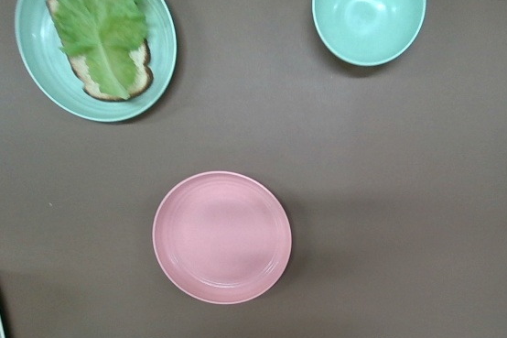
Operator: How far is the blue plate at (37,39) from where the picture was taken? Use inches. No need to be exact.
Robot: 18 inches
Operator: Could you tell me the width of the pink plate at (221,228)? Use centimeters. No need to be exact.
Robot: 20 centimeters
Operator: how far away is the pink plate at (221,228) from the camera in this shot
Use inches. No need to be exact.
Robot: 21 inches
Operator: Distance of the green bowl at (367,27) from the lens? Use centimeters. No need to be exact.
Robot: 46 centimeters
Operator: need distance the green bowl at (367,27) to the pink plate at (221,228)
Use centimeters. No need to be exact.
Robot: 34 centimeters
